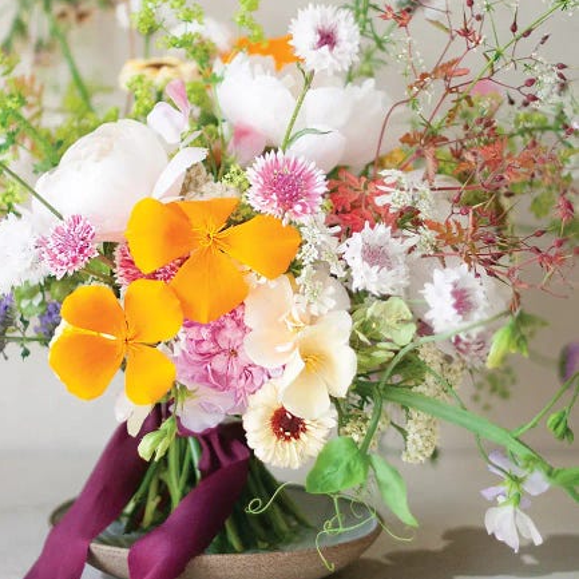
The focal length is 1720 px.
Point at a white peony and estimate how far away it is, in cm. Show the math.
Pixel: (318, 111)
Endpoints: (217, 94), (392, 134)
Span in pixels = sqrt((392 - 217)**2 + (134 - 94)**2) = 180 px
Actual span ~ 7.6 cm
Distance = focal length * actual span / span in pixels = 1720 * 7.6 / 180 = 72.6 cm
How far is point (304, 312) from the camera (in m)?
0.701
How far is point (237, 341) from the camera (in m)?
0.709
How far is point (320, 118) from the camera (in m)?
0.721
